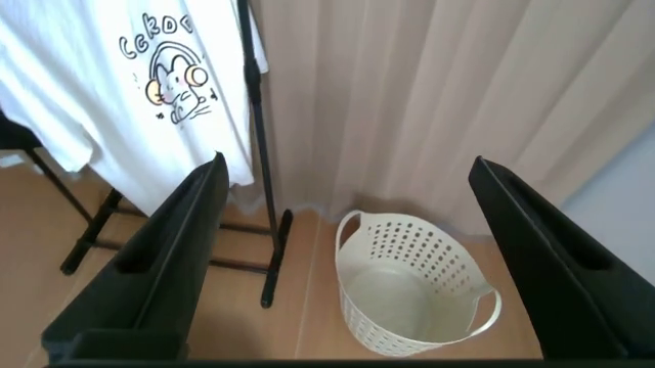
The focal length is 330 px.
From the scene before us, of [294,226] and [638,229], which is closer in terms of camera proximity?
[638,229]

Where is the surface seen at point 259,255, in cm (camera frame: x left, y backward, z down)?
(24.2, -124.6, 26.7)

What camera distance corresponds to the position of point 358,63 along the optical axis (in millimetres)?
793

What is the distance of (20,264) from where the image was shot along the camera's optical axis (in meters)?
1.170

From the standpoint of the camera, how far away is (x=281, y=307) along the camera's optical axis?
1.134m

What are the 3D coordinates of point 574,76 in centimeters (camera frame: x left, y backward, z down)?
(-58.3, -75.9, -25.1)

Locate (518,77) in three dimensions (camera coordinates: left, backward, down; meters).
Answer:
(-0.462, -0.779, -0.254)

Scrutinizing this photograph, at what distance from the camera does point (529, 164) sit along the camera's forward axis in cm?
99.6

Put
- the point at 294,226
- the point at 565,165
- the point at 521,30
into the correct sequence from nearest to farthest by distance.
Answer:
the point at 521,30 < the point at 565,165 < the point at 294,226

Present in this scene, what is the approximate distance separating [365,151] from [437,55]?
371mm

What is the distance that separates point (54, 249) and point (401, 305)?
4.178 ft

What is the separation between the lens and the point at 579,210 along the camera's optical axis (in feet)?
3.224

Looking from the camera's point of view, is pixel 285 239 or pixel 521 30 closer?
pixel 521 30

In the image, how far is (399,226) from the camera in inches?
44.07

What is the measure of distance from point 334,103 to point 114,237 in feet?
3.258

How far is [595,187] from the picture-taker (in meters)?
0.933

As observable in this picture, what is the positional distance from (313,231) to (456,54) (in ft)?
2.723

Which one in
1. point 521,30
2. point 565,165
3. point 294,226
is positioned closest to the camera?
point 521,30

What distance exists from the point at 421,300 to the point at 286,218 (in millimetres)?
586

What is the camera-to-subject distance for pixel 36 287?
3.693ft

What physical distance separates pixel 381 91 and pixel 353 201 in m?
0.517

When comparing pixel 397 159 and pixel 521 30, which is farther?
pixel 397 159

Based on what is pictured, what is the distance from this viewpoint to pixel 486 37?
2.295 feet
